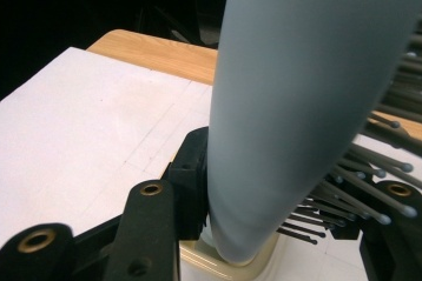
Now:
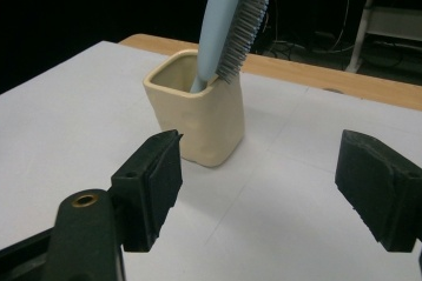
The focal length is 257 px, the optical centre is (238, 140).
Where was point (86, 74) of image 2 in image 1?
[54, 108]
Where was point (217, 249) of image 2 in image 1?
out of view
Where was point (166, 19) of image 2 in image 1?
out of view
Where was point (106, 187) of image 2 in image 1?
out of view
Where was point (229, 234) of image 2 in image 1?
out of view
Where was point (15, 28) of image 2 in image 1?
out of view
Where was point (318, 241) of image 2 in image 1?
out of view
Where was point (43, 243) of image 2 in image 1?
on the gripper
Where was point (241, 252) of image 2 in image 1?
out of view
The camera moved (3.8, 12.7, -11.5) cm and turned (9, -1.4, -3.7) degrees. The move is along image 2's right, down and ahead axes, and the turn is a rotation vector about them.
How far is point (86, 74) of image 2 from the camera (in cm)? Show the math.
Match in image 1: (54, 108)
Lens distortion: small
Without the rotation = (54, 108) rotated by (-9, 1.4, 3.7) degrees = (66, 137)
Shift in y = 137 − 74 = 63 px
Pixels from centre = 137 − 140 = -3 px
Depth = (focal length × move down − pixels from centre × move ahead) ÷ shift = (257 × 12.7 − (-3) × (-11.5)) ÷ 63 = (3263.9 − 34.5) ÷ 63 = 3229.4 ÷ 63 = 51.3 cm
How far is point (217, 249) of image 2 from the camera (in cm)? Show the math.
Match in image 1: out of view, so can't triangulate
Depth by eye ≈ 23.7 cm
